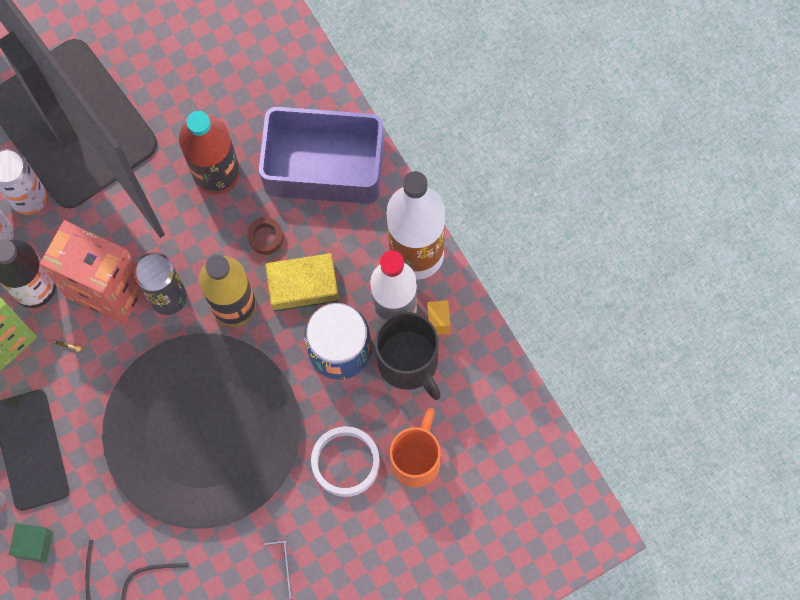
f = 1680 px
The point at 364,485 is how far from the camera? Tell me briefly.
Answer:
About 7.4 feet.
Judging from the image, how far is the point at 595,71 from the sponge at pixel 302,282? Answer in a sentence.
Answer:
It comes to 3.6 feet.
The block at pixel 30,543: less than 5.2 feet from camera?
Answer:
No
How far is the box at pixel 92,272 from where the picture was taken? Tell me briefly.
Answer:
Close to 7.2 feet.
Can you tell how far the sponge at pixel 302,282 is from the camera? Tell me briefly.
Answer:
Roughly 7.6 feet from the viewpoint.
Farther one, the point at 595,71 or the point at 191,139? Answer in a sentence.
Answer:
The point at 595,71 is deeper.
i need the depth for the point at 174,283
Tell me briefly.
Answer:
7.4 feet from the camera.
please estimate depth for the point at 163,421
Tell me briefly.
Answer:
Depth: 7.6 feet.
